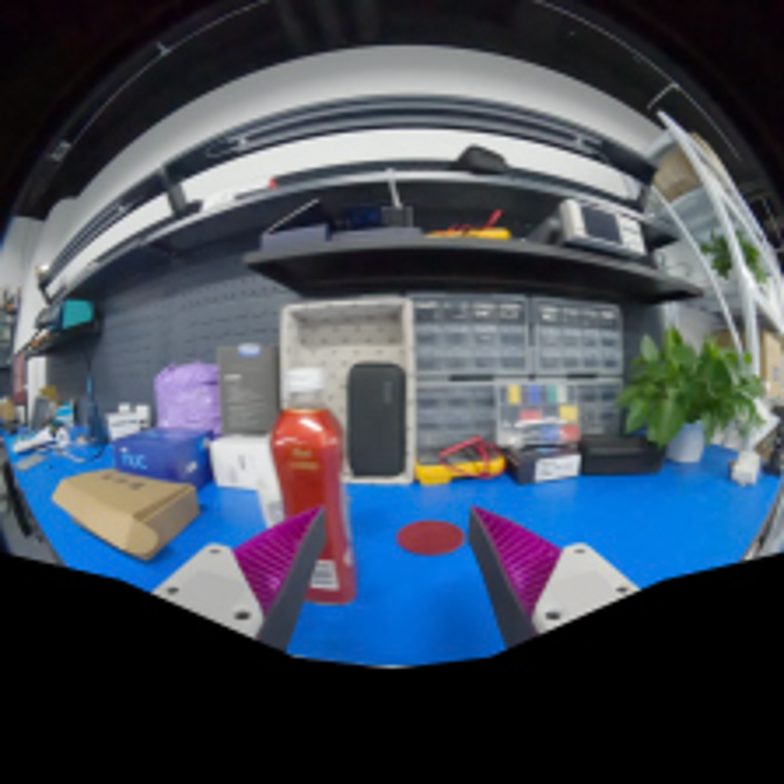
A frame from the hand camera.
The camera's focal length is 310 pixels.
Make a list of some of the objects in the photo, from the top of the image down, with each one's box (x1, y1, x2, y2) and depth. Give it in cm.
1. clear plastic organizer box: [413, 294, 532, 374]; 65.2 cm
2. clear plastic organizer box: [532, 298, 623, 378]; 63.3 cm
3. gray box: [217, 343, 280, 434]; 61.5 cm
4. purple plastic bag: [154, 364, 220, 438]; 60.6 cm
5. black case: [346, 364, 406, 476]; 56.7 cm
6. red ketchup bottle: [273, 368, 357, 606]; 22.8 cm
7. blue NUC box: [112, 427, 214, 490]; 41.7 cm
8. black case: [581, 434, 665, 476]; 50.3 cm
9. white box: [210, 434, 284, 528]; 52.9 cm
10. red round disc: [396, 522, 466, 556]; 37.4 cm

